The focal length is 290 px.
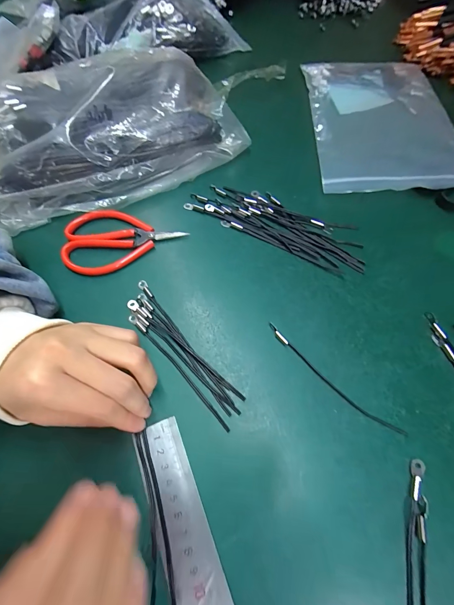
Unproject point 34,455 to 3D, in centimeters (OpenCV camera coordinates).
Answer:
(-14.8, 12.0, 22.3)

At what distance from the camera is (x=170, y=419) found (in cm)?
20.7

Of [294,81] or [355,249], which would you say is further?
[294,81]

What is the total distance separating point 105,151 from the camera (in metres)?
0.298

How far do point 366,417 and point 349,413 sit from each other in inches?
0.48

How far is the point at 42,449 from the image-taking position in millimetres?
227

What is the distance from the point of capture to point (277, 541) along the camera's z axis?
6.74 inches

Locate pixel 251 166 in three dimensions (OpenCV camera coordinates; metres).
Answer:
(0.029, -0.152, 0.342)

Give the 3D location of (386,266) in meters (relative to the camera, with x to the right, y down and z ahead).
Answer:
(0.143, -0.030, 0.257)

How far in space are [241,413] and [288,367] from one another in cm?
5.0

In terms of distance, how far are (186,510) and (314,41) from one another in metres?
0.654

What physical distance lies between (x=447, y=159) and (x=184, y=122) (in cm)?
26.8

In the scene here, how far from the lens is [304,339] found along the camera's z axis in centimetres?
23.2

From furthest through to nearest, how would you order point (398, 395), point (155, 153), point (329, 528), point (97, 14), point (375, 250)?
point (97, 14) → point (155, 153) → point (375, 250) → point (398, 395) → point (329, 528)

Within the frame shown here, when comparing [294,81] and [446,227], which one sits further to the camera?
[294,81]

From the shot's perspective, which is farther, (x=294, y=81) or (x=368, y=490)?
(x=294, y=81)

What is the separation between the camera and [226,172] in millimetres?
338

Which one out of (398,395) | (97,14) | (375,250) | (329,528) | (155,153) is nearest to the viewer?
(329,528)

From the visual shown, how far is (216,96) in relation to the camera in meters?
0.326

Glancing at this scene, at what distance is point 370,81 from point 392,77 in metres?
0.043

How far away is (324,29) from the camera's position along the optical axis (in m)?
0.477

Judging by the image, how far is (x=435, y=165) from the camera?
0.978 ft

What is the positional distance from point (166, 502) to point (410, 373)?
19.5 centimetres
